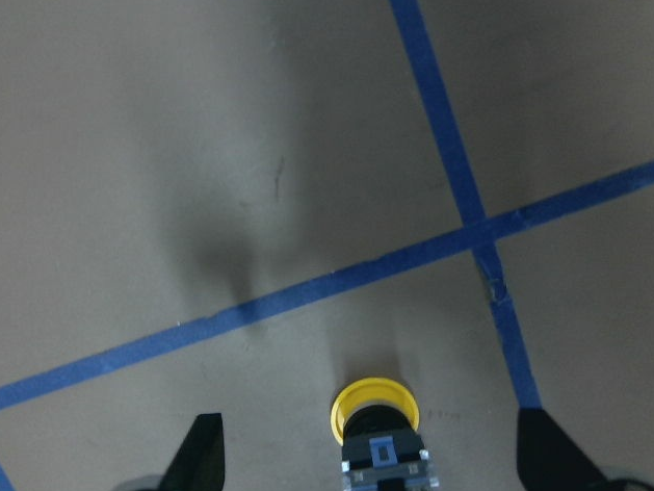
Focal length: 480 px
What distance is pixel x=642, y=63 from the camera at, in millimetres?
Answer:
Its depth is about 191 millimetres.
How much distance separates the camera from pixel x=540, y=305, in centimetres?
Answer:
Depth: 20.9 centimetres.
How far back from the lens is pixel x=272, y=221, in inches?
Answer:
I'd estimate 7.9 inches.
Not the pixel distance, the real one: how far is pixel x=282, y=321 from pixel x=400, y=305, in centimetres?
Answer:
It's about 5.2 centimetres.
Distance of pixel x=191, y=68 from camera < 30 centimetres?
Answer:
yes
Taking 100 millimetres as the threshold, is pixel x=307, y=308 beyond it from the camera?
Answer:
yes
